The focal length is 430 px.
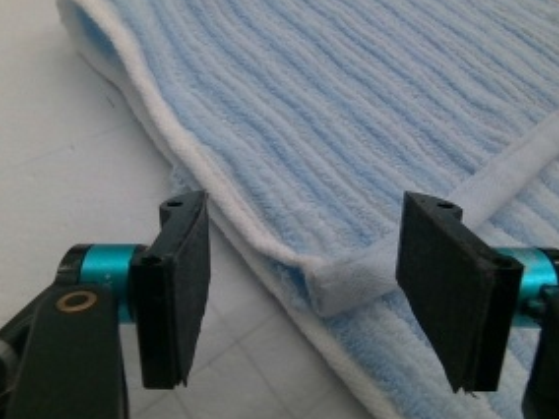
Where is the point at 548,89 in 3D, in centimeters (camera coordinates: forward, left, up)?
(21.1, -13.1, 5.9)

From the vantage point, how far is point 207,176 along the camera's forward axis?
0.124 meters

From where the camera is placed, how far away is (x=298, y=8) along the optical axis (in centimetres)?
20.2

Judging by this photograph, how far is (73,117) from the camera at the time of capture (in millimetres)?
140

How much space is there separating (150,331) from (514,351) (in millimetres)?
90

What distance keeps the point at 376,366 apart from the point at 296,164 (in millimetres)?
71

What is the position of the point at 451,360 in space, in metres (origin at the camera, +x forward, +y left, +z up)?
(0.078, -0.031, -0.027)

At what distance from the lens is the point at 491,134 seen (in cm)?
18.2

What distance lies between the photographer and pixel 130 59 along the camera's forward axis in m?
0.145

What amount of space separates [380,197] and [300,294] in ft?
0.164

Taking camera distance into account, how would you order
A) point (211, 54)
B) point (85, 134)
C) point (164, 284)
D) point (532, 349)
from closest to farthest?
point (164, 284) → point (532, 349) → point (85, 134) → point (211, 54)

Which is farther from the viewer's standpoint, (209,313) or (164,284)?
(209,313)

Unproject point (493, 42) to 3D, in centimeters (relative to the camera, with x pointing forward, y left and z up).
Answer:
(22.7, -11.2, 8.8)

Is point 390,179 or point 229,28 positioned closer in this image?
point 390,179

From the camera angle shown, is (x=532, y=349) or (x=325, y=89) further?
(x=325, y=89)

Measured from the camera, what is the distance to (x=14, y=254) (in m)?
0.110

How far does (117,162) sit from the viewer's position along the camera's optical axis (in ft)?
0.440

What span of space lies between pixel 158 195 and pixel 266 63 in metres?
0.079

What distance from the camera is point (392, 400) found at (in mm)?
112

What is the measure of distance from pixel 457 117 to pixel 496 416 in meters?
0.120

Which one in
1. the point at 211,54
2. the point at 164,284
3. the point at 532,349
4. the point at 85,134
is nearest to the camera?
the point at 164,284

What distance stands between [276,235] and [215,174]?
26 millimetres

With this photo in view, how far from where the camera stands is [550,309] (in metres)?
0.066
